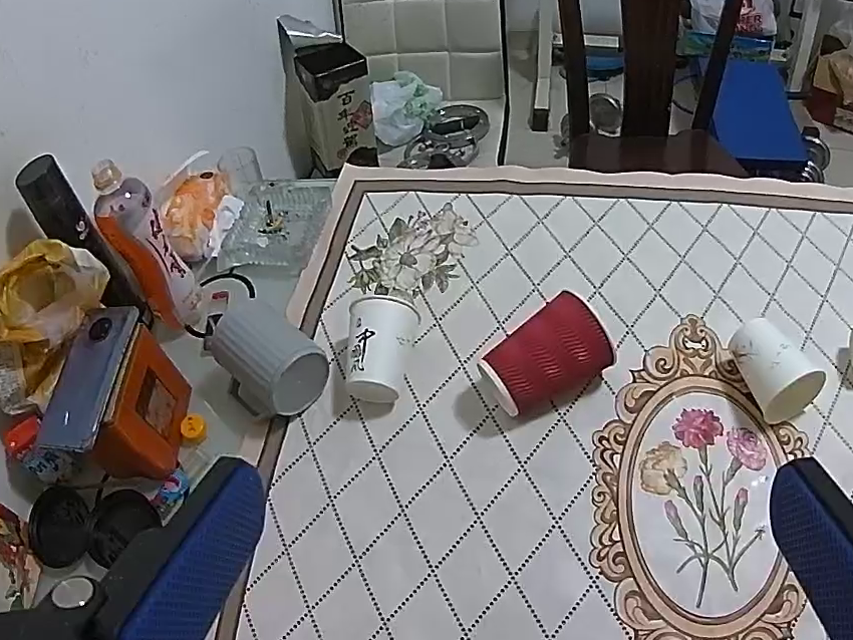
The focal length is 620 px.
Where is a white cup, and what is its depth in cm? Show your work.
Pixel: (377, 348)
Opposite edges: (369, 405), (387, 297)
Size in pixels = √((387 - 369)² + (405 - 297)²) = 109 px
Real size ≈ 10.6 cm
Distance from the camera = focal length × real size / size in pixels = 620 × 10.6 / 109 = 60.3 cm
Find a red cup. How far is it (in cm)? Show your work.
Pixel: (547, 355)
Opposite edges: (497, 402), (598, 319)
Size in pixels = √((598 - 497)² + (402 - 319)²) = 131 px
Real size ≈ 11.8 cm
Distance from the camera = focal length × real size / size in pixels = 620 × 11.8 / 131 = 55.8 cm
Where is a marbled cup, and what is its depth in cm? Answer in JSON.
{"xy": [777, 369], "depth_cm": 53.2}
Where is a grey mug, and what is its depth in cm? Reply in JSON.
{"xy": [268, 359], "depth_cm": 54.1}
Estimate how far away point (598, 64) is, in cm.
222.8
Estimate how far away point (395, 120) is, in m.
1.316
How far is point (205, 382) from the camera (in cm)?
61.7
